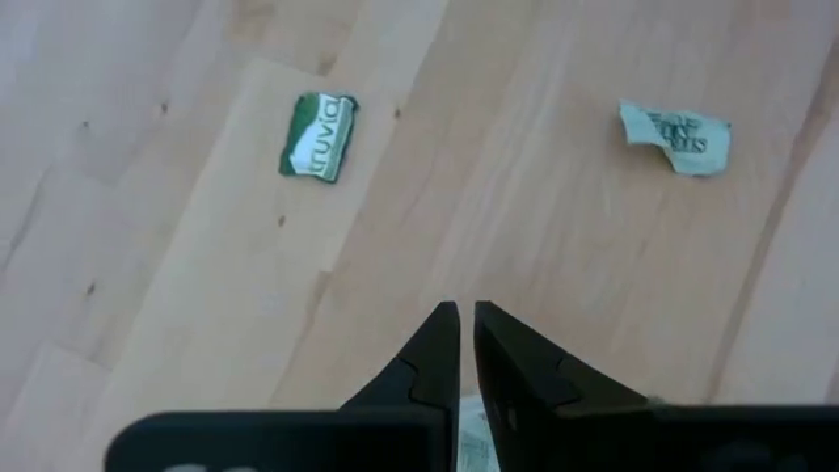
In this image, is the green Truvia sachet located at column 319, row 135 narrower than 2 centimeters? True or false? False
From the camera, how far is the green Truvia sachet located at column 319, row 135, in cm? 21.8 centimeters
